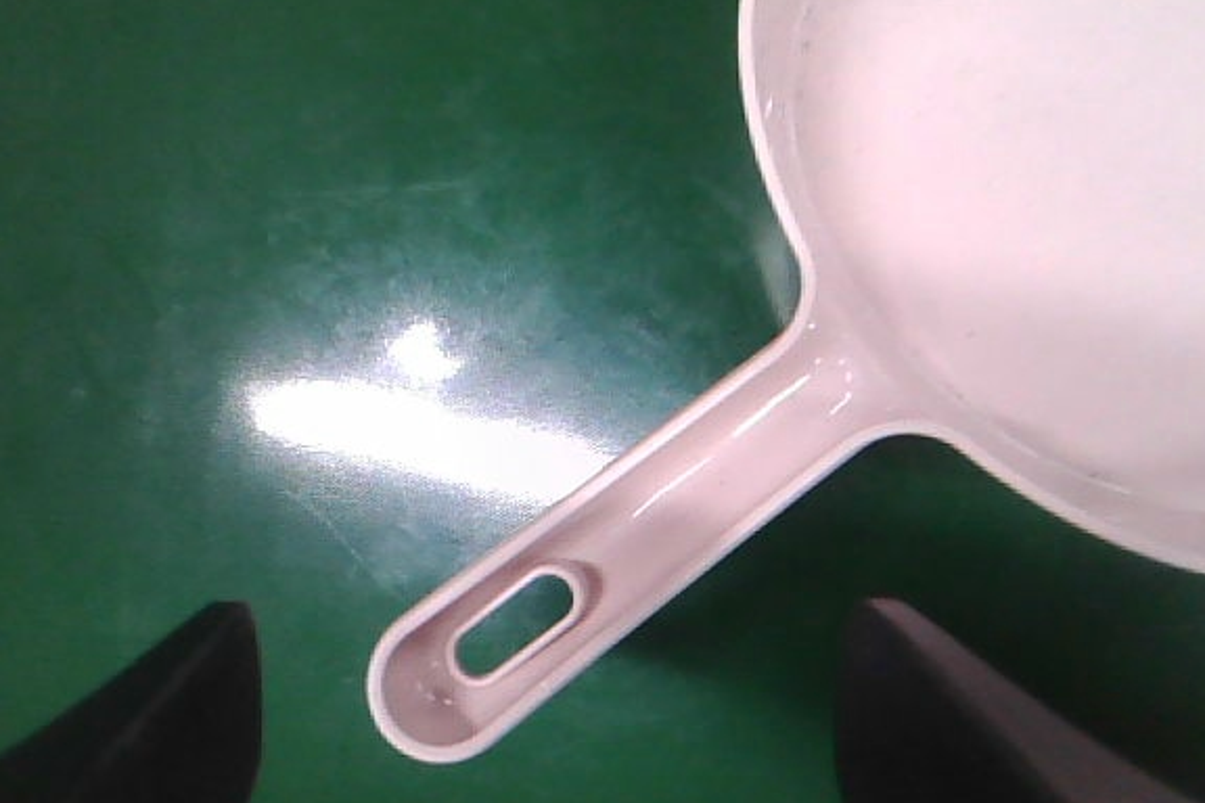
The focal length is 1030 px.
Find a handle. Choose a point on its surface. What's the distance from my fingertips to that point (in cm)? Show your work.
Where the fingertips would meet: pixel (558, 670), depth ~ 12.0 cm
Handle: pixel (639, 532), depth ~ 21.3 cm
Ahead = object depth - fingertip depth = 21.3 - 12.0 = 9.3 cm
Right of the fingertips ~ 1.7 cm
Down from the fingertips ~ -0.5 cm
Distance = sqrt(ahead**2 + right**2 + down**2) = sqrt(9.3**2 + 1.7**2 + (-0.5)**2) = 9.5 cm
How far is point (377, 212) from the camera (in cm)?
30.8
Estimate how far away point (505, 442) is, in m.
0.298
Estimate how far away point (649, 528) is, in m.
0.213
